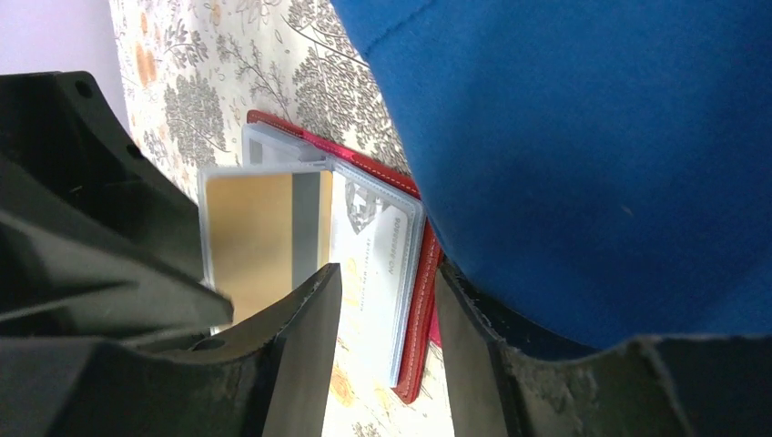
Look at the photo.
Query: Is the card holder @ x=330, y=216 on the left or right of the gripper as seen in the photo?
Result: Left
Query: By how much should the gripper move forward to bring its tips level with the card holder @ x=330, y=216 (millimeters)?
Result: Approximately 43 millimeters
